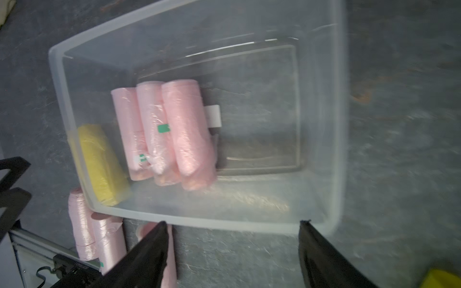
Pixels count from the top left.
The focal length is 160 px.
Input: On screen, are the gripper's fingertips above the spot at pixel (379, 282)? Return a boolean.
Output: True
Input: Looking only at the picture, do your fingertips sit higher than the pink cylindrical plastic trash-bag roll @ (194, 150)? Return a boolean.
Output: False
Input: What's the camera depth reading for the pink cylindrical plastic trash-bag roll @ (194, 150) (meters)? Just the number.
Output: 0.205
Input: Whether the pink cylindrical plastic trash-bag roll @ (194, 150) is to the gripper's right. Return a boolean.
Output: False
